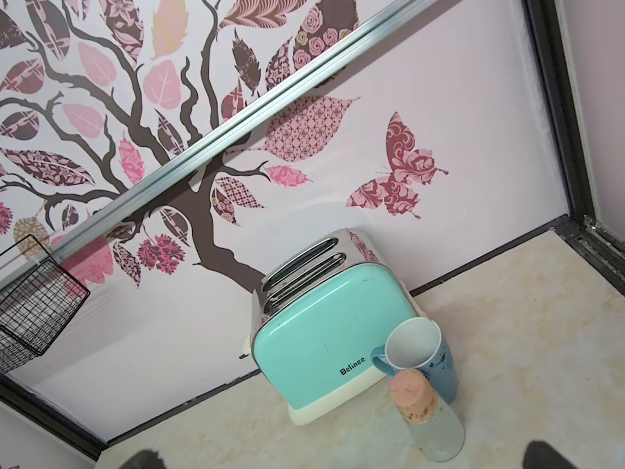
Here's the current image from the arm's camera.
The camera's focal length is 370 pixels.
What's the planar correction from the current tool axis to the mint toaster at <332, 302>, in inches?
left 0.8, then down 8.2
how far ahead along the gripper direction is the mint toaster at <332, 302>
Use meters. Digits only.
0.393
